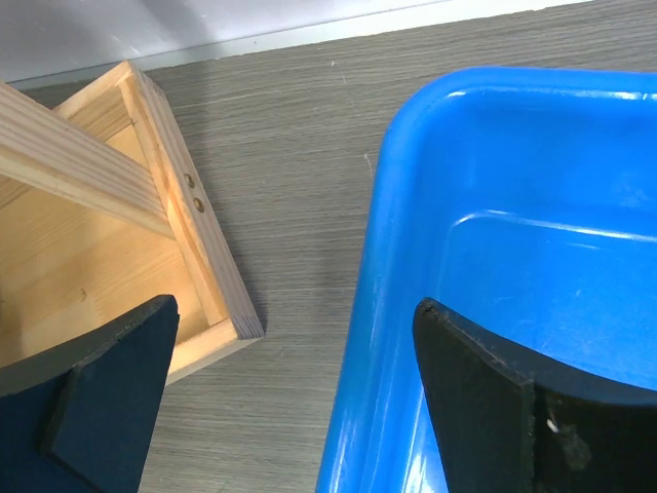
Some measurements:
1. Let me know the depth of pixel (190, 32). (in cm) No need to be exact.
38 centimetres
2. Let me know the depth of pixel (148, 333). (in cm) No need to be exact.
12 centimetres
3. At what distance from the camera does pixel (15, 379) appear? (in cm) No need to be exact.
7 centimetres
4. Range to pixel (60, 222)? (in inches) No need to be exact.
15 inches
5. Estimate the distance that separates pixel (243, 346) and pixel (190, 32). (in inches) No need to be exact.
11 inches
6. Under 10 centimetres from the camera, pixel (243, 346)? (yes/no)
no
